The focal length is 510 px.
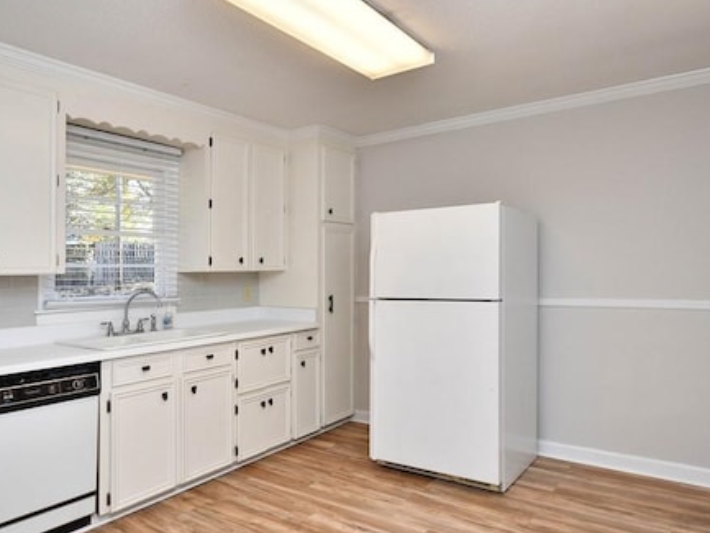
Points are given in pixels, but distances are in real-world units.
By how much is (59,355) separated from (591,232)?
329 cm

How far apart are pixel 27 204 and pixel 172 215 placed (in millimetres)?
1152

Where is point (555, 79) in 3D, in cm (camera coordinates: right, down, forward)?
(126, -117, 318)

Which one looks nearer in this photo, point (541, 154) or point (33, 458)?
point (33, 458)

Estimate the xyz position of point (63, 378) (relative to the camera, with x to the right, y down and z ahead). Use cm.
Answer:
(-143, 55, 255)

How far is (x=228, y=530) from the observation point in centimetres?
268

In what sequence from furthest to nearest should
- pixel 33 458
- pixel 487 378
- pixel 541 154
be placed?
pixel 541 154 → pixel 487 378 → pixel 33 458

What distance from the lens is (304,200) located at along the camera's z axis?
13.9 ft

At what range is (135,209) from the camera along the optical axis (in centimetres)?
358

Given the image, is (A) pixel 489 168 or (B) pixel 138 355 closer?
(B) pixel 138 355

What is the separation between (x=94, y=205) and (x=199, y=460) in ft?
5.75

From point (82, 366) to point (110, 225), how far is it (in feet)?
3.77

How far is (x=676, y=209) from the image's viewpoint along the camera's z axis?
318cm

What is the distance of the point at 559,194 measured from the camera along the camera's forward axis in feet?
11.8

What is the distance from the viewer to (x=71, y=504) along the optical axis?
2.59m

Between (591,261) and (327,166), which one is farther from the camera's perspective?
(327,166)

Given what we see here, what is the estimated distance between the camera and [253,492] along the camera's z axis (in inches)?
123

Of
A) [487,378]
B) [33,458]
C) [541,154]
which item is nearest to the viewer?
[33,458]

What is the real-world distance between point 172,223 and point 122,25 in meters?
1.60

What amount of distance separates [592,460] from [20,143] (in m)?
3.93

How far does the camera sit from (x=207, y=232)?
3.67 metres

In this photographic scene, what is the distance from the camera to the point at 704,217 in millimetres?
3098

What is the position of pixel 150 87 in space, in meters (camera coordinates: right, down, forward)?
(-1.30, -1.14, 3.26)
